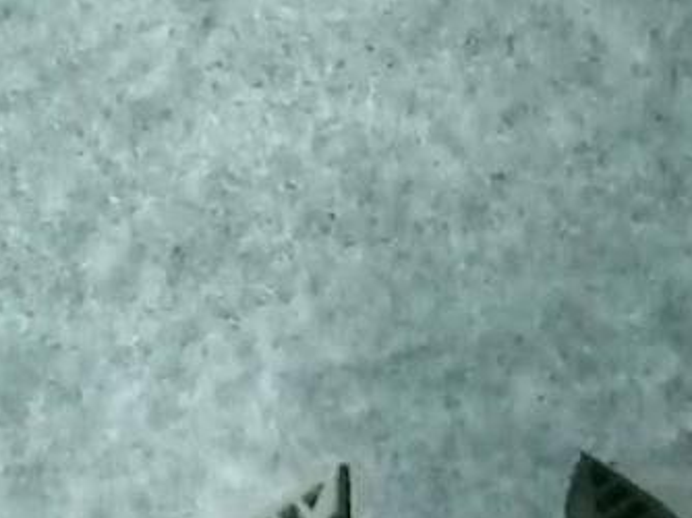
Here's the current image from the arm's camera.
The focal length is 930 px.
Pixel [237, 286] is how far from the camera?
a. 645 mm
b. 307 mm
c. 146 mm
c.
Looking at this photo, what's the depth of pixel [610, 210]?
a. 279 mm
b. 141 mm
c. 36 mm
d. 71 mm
b.
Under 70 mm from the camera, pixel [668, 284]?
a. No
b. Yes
a.
